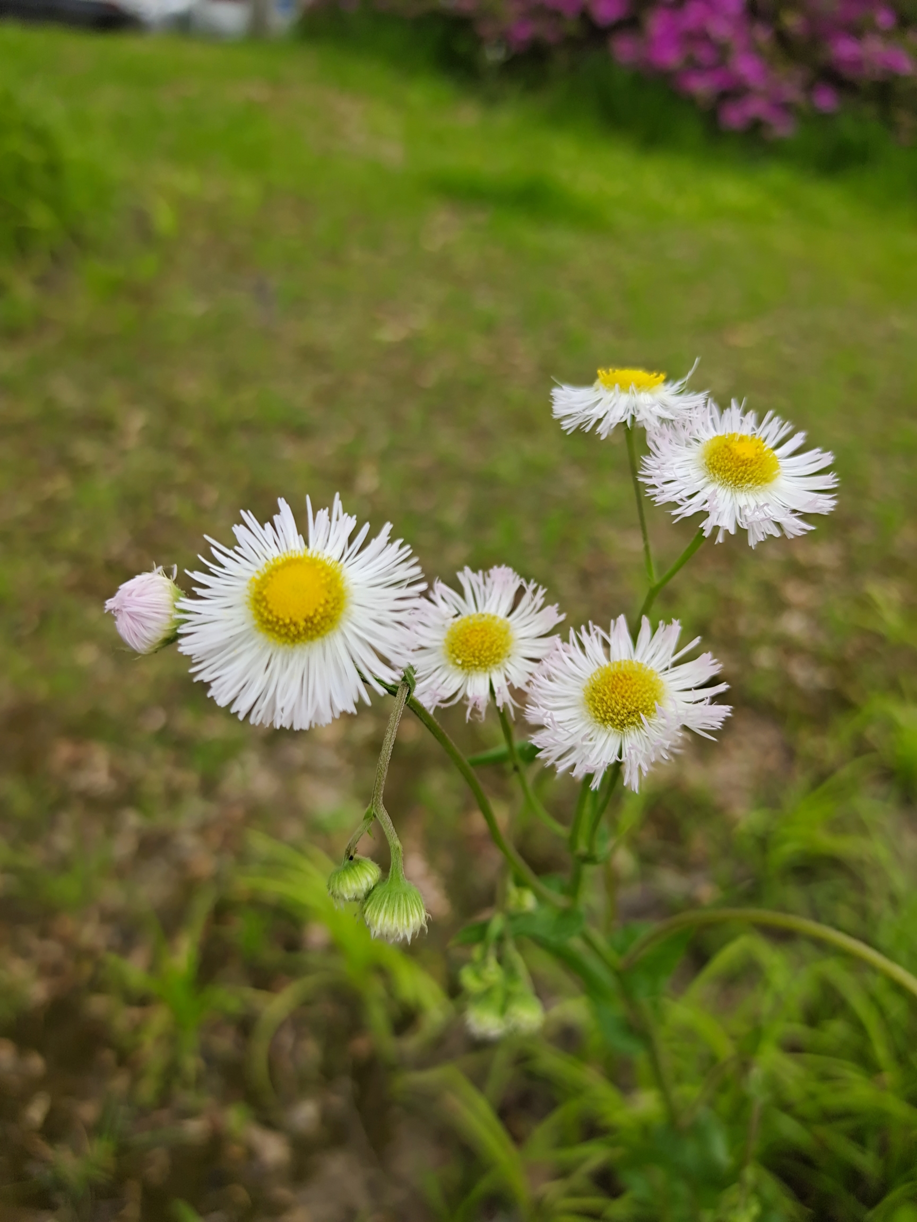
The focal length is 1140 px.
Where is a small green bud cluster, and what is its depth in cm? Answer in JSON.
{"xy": [499, 995], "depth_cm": 13.6}
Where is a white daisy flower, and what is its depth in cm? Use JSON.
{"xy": [301, 618], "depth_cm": 10.3}
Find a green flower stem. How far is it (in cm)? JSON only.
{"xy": [485, 806], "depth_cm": 10.8}
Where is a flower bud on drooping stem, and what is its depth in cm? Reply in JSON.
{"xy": [392, 893], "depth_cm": 10.3}
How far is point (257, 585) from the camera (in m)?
0.105
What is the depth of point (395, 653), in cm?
10.0
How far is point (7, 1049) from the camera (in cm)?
18.8
